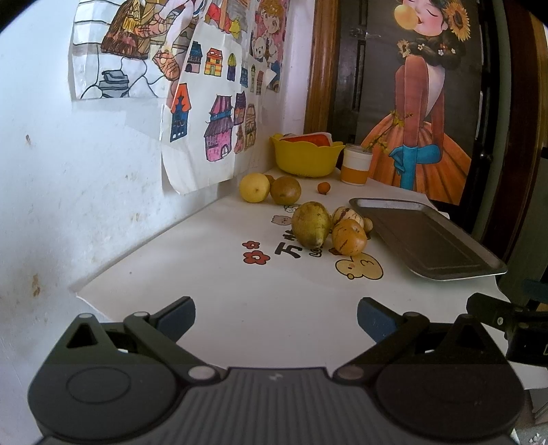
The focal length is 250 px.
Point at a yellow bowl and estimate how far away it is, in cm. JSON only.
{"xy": [303, 158], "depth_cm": 61.8}
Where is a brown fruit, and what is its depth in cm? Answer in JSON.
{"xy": [284, 189], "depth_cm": 43.5}
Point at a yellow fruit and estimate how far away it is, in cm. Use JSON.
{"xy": [253, 186], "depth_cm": 43.3}
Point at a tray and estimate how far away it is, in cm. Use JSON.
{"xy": [432, 246], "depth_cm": 36.2}
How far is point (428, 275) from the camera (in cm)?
26.2
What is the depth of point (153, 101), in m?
0.24
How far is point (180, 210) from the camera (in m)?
0.36
